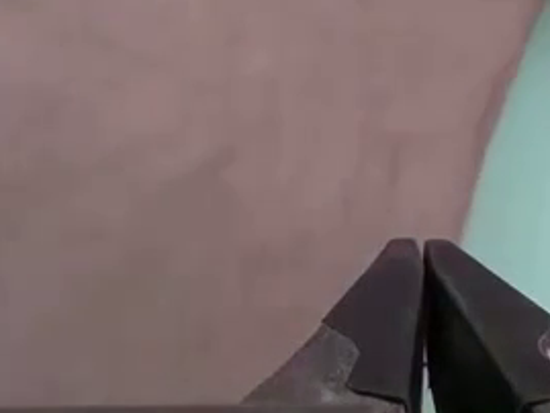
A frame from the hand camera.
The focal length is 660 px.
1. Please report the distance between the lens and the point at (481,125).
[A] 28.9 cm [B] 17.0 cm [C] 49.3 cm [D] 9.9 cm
A
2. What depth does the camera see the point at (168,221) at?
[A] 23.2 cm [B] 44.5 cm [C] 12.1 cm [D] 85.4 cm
A
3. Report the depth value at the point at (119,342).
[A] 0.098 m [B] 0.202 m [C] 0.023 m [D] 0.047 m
B
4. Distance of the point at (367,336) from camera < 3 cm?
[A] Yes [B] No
B
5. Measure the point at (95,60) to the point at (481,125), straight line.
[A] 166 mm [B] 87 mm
A
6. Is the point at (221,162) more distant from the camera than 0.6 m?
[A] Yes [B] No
B
